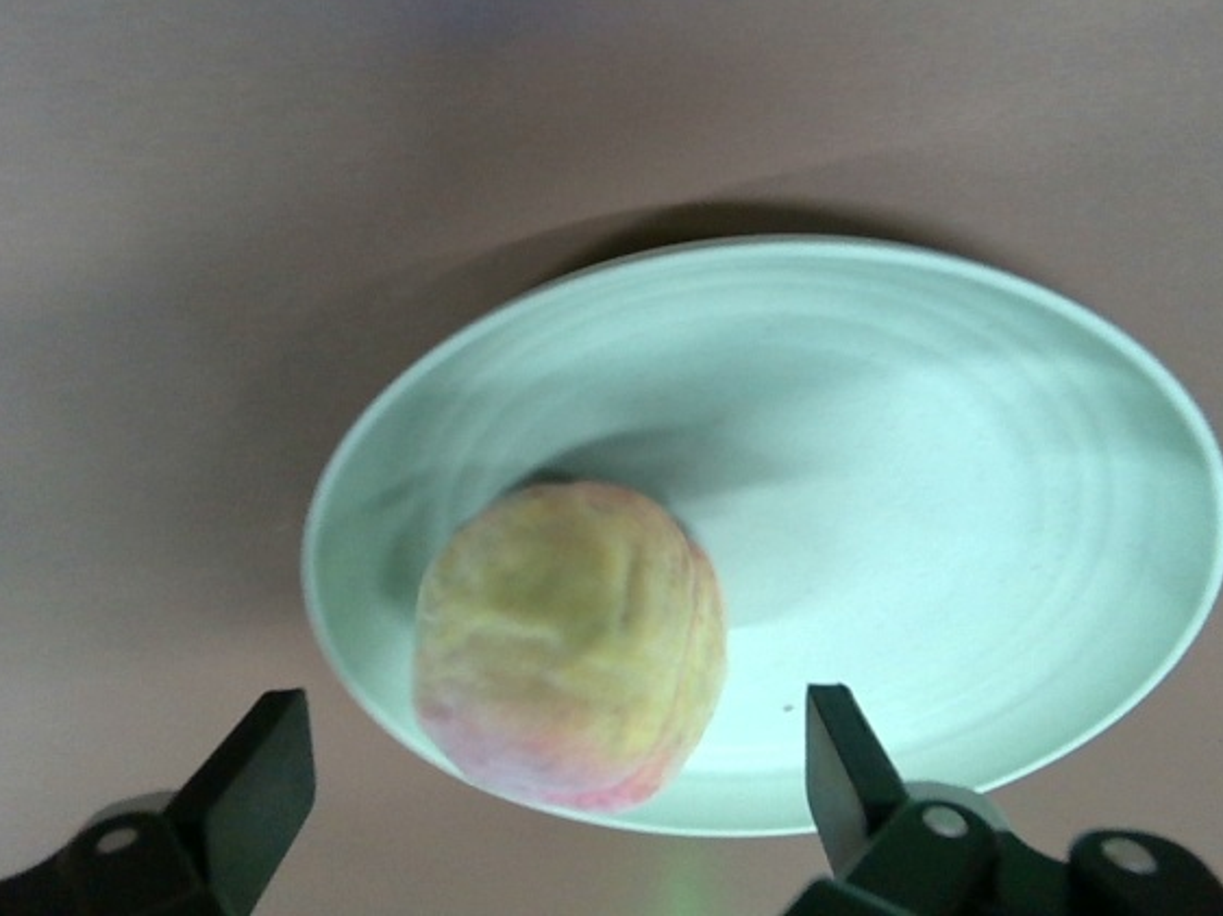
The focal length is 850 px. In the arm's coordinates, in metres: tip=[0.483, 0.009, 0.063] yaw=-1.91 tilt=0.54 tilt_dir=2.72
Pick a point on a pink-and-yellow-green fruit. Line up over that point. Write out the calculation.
Pink-and-yellow-green fruit: pixel (573, 645)
Where the gripper would land: (569, 597)
Error right in the image ≈ 0.001 m
Error up in the image ≈ -0.007 m
Image right, in the arm's axes = (cos(yaw), sin(yaw)) = (cos(-1.91), sin(-1.91)) = (-0.333, -0.943)
Image up, in the arm's axes = (-sin(yaw), cos(yaw)) = (0.943, -0.333)
Move = error right × image right + error up × image up = 0.001 × (-0.333, -0.943) + (-0.007) × (0.943, -0.333) = (-0.007, 0.001) m
New position = tip + move = (0.483, 0.009) + (-0.007, 0.001) = (0.476, 0.010) m
Distance to move = √((-0.007)² + 0.001²) = 0.007 m
Lined up to begin with (within 0.02 m)? 0.007 < 0.02, so yes
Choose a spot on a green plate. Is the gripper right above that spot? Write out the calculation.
Green plate: pixel (958, 505)
Where the gripper would land: (569, 597)
Error right in the image ≈ 0.097 m
Error up in the image ≈ -0.007 m (as if seen from straight overhead; perspective puts the point's pixel above the landing spot)
Image right, in the arm's axes = (cos(yaw), sin(yaw)) = (cos(-1.91), sin(-1.91)) = (-0.333, -0.943)
Image up, in the arm's axes = (-sin(yaw), cos(yaw)) = (0.943, -0.333)
Move = error right × image right + error up × image up = 0.097 × (-0.333, -0.943) + (-0.007) × (0.943, -0.333) = (-0.039, -0.089) m
New position = tip + move = (0.483, 0.009) + (-0.039, -0.089) = (0.444, -0.080) m
Distance to move = √((-0.039)² + (-0.089)²) = 0.097 m
Lined up (within 0.02 m)? 0.097 ≥ 0.02, so no
